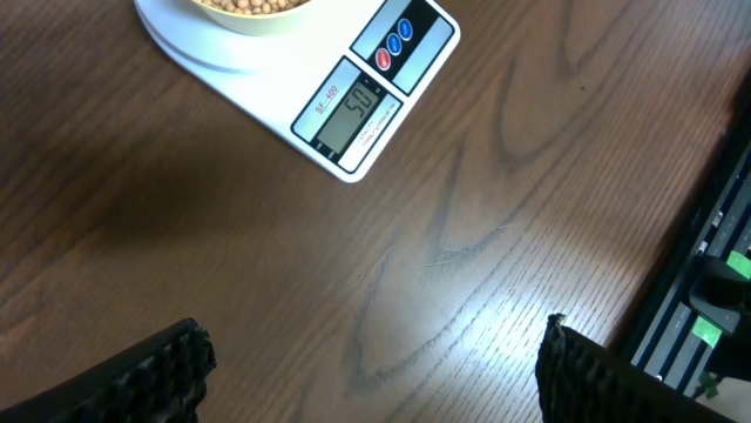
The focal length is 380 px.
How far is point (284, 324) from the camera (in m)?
0.280
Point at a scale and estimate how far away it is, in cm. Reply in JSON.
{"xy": [330, 81], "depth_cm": 27.2}
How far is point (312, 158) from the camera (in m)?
0.270
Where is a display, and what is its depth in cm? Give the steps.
Location: (360, 100)
Endpoints: (327, 146), (369, 89)
Apparent size = √((369 - 327)² + (146 - 89)²) = 71 px
True size ≈ 5.2 cm
Depth = focal length · true size / apparent size = 380 · 5.2 / 71 = 27.8 cm
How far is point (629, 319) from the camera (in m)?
0.317
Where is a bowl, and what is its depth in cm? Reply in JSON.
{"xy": [275, 24], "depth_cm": 22.3}
